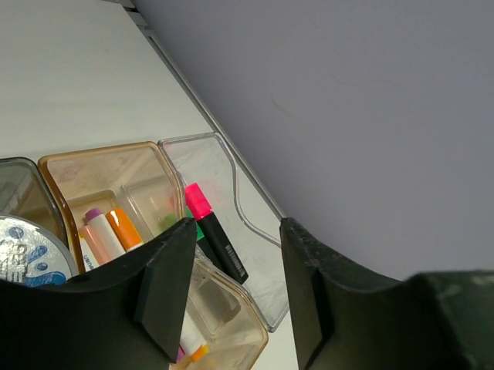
1. What's the distance from my viewpoint to the amber tray located at (93, 181) in cm? Roughly is fine.
That's 21 centimeters.
2. Is the blue-white roll located at (27, 250) to the gripper's left or to its right?
The answer is left.
3. How much does the wrist need to advance for the fingertips to be even with the orange pen located at (124, 228) in cm? Roughly is fine.
3 centimeters.
4. Measure the sideways offset of the amber tray located at (93, 181) from the jaws. Give it in cm. Roughly is fine.
That's 10 centimeters to the left.
5. Euclidean distance, fingertips → the dark grey tray located at (19, 193) in cm? Roughly is fine.
Estimated at 10 centimeters.
